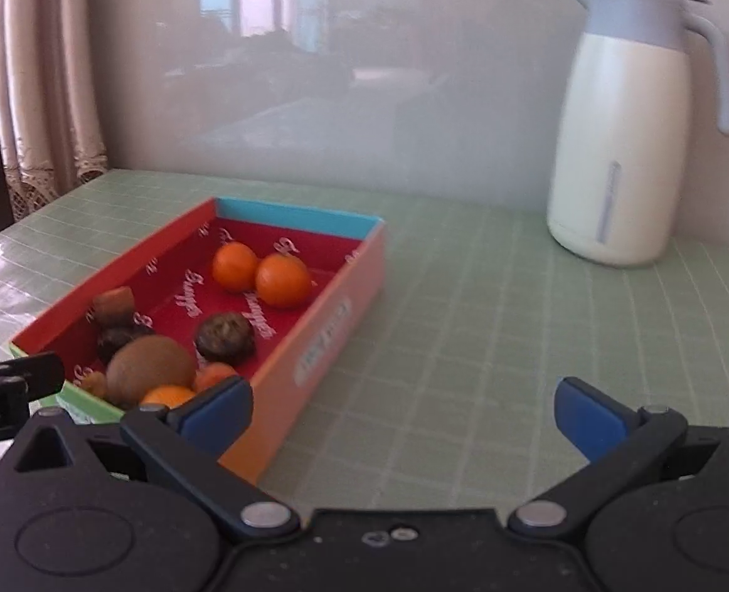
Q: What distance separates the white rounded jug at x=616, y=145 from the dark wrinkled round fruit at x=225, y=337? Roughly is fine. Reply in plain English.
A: The vector from the white rounded jug at x=616, y=145 to the dark wrinkled round fruit at x=225, y=337 has a length of 0.34 m.
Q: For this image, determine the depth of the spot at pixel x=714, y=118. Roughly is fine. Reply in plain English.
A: Seen from the camera, the spot at pixel x=714, y=118 lies at a depth of 0.37 m.
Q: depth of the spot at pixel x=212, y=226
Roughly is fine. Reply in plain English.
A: The distance from the camera to the spot at pixel x=212, y=226 is 0.40 m.
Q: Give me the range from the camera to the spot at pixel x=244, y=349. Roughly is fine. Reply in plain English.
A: The spot at pixel x=244, y=349 appears at a camera distance of 0.29 m.
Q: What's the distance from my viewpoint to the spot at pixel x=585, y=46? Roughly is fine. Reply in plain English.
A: Along the camera's viewing axis, the spot at pixel x=585, y=46 is 0.33 m out.
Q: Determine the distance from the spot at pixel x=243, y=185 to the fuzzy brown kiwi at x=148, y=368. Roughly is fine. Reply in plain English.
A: A straight line from the spot at pixel x=243, y=185 to the fuzzy brown kiwi at x=148, y=368 would be 0.39 m long.
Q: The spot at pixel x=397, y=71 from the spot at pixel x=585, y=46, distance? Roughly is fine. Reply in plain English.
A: The direct distance between the spot at pixel x=397, y=71 and the spot at pixel x=585, y=46 works out to 0.23 m.
